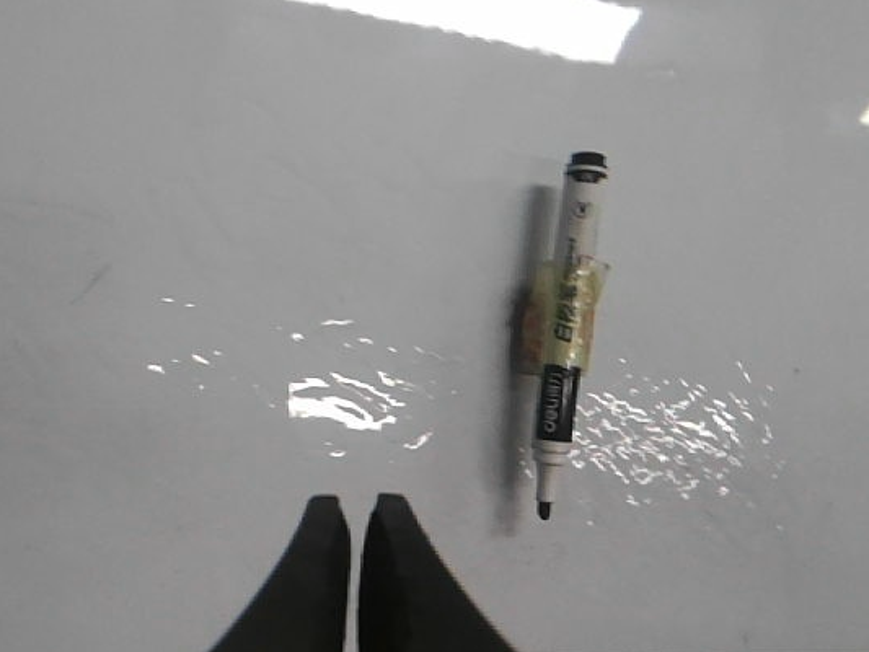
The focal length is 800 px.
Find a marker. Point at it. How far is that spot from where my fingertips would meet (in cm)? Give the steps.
Where the fingertips would meet: pixel (358, 554), depth ≈ 11.6 cm
Marker: pixel (576, 268), depth ≈ 29.2 cm
Ahead = object depth − fingertip depth = 29.2 − 11.6 = 17.6 cm
Right of the fingertips ≈ 7.8 cm
Down from the fingertips ≈ -5.4 cm
Total distance = √(ahead² + right² + down²) = √(17.6² + 7.8² + (-5.4)²) = 20.0 cm
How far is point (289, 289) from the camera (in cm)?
27.9
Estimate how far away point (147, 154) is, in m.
0.266
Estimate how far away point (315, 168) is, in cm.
28.3
